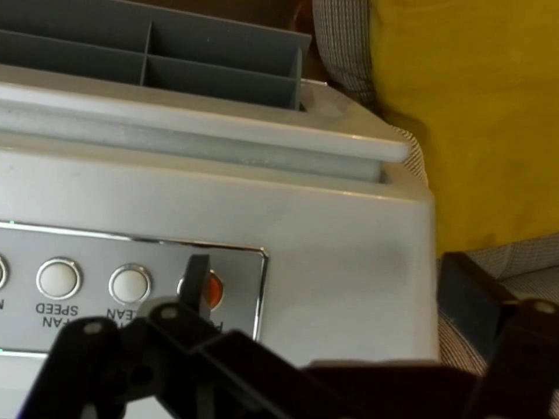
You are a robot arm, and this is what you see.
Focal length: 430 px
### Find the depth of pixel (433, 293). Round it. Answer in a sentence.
From the lens, pixel (433, 293) is about 19 cm away.

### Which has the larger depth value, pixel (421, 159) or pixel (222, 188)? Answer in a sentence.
When pixel (421, 159) and pixel (222, 188) are compared by camera distance, the farther is pixel (421, 159).

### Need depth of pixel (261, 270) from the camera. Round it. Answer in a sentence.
The camera sees pixel (261, 270) at a depth of 17 cm.

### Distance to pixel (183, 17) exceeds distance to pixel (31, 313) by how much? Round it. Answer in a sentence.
Subtracting the depth of pixel (31, 313) from that of pixel (183, 17) gives 7 cm.

